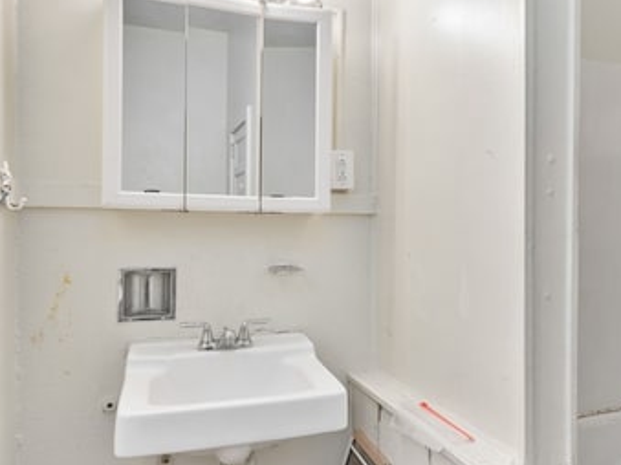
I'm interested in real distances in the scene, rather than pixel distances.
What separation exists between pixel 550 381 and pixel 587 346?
944 mm

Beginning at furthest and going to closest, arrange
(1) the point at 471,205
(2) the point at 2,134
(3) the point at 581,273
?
(3) the point at 581,273 > (2) the point at 2,134 > (1) the point at 471,205

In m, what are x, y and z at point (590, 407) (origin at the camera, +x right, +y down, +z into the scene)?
(1.08, 0.68, 1.86)

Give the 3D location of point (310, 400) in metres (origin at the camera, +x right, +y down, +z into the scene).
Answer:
(0.01, 0.42, 1.32)

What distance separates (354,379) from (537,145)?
3.49 feet

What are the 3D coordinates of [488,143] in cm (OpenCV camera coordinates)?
(43, -21, 121)

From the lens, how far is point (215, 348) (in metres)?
1.67

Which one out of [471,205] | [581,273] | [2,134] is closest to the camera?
[471,205]

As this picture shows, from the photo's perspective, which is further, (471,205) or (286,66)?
(286,66)

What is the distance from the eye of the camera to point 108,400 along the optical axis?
170 centimetres

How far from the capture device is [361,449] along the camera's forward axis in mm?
1689

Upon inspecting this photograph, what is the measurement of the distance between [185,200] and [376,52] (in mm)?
864

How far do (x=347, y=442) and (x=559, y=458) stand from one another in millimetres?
913

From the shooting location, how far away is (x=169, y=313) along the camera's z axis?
1.75m

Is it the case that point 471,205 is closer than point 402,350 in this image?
Yes

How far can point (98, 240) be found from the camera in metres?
1.70

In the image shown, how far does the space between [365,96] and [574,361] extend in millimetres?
1200

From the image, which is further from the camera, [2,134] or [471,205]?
[2,134]

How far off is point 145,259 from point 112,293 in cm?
14

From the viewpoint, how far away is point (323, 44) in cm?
174

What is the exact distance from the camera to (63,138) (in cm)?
168

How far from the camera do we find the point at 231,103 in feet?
5.62

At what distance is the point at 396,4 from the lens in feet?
5.65
